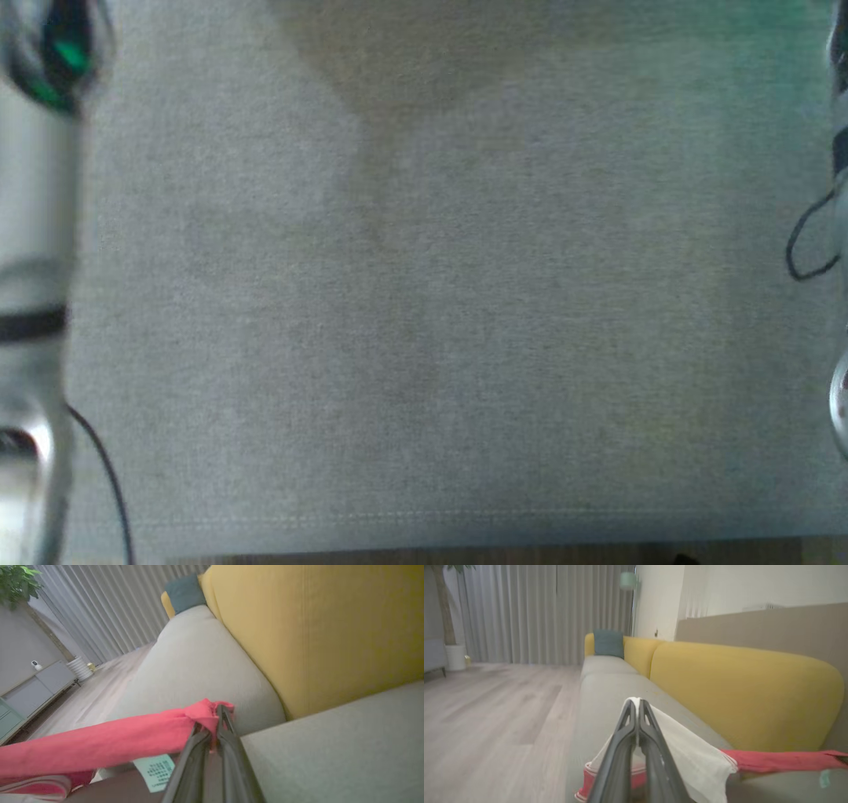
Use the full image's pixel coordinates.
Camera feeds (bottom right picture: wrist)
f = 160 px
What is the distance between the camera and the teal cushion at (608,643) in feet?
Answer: 8.1 feet
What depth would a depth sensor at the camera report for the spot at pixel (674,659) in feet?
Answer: 3.6 feet
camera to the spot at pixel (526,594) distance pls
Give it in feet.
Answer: 9.1 feet
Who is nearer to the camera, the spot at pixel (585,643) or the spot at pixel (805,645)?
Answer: The spot at pixel (805,645)
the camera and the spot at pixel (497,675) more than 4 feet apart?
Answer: Yep
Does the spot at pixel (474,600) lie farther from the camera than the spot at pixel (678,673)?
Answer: Yep
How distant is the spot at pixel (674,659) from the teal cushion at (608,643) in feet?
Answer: 5.3 feet
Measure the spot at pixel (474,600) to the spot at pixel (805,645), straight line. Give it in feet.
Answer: 13.8 feet
